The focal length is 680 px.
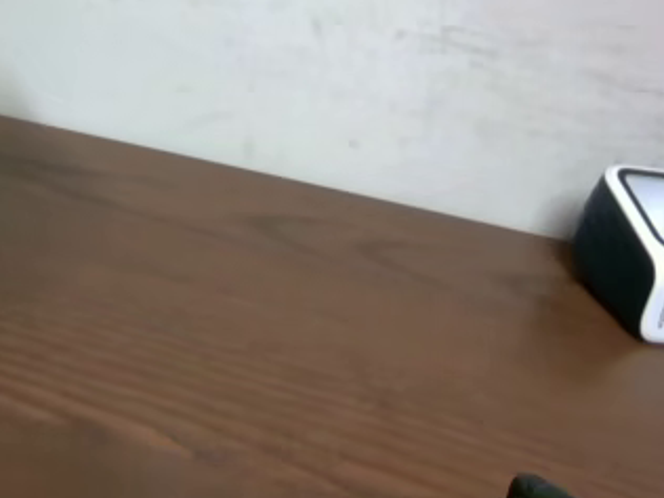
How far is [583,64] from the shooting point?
1.905 ft

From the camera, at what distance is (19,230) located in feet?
1.453

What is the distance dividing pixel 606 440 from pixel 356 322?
156mm

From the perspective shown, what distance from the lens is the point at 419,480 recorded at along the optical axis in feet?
1.127

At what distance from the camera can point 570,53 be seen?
1.890 feet

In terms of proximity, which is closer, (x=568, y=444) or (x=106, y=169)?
(x=568, y=444)

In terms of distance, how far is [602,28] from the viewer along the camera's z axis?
0.568 metres

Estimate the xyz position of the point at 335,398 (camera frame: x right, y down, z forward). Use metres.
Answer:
(0.000, 0.082, 0.380)

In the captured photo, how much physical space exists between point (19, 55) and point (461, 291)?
0.421 meters

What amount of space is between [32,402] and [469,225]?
1.380 ft

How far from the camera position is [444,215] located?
63.9cm

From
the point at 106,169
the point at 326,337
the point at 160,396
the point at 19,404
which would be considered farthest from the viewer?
the point at 106,169

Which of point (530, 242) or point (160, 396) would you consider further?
point (530, 242)

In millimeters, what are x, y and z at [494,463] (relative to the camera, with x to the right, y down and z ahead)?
(83, 112, 370)

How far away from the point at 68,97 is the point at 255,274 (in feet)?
0.867

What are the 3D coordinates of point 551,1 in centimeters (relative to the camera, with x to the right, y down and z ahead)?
(16.3, -18.8, 55.8)

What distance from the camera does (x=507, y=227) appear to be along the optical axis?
647mm

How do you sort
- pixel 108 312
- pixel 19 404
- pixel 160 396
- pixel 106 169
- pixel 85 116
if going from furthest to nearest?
1. pixel 85 116
2. pixel 106 169
3. pixel 108 312
4. pixel 160 396
5. pixel 19 404

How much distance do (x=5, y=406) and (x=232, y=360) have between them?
12.6 cm

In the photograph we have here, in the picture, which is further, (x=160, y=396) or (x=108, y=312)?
(x=108, y=312)

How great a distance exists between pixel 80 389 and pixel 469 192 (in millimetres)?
405

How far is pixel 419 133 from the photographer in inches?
23.81

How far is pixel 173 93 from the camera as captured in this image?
58.5cm
